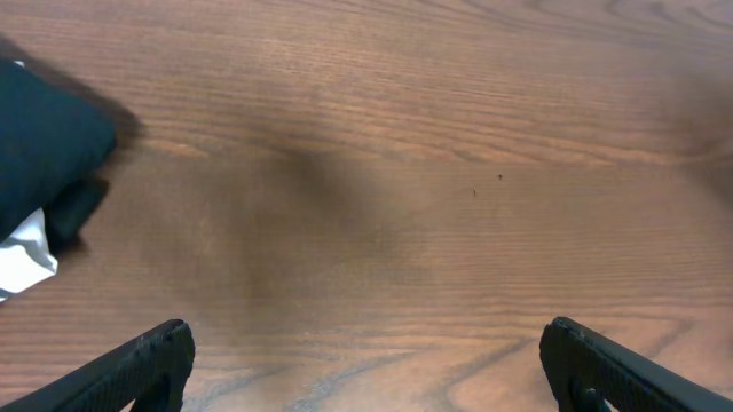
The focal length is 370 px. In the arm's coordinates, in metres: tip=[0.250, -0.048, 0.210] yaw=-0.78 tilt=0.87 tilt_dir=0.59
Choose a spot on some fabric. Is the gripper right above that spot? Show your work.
Fabric: pixel (29, 264)
Where the gripper would land: (303, 350)
Gap right in the image ≈ -0.176 m
Gap up in the image ≈ 0.047 m
Image right, in the arm's axes = (cos(yaw), sin(yaw)) = (cos(-0.78), sin(-0.78)) = (0.711, -0.703)
Image up, in the arm's axes = (-sin(yaw), cos(yaw)) = (0.703, 0.711)
Move = gap right * image right + gap up * image up = -0.176 * (0.711, -0.703) + 0.047 * (0.703, 0.711) = (-0.092, 0.157) m
New position = tip + move = (0.250, -0.048) + (-0.092, 0.157) = (0.158, 0.109) m
Length of the move = sqrt((-0.092)^2 + 0.157^2) = 0.182 m
Lined up (within 0.02 m)? 0.182 >= 0.02, so no
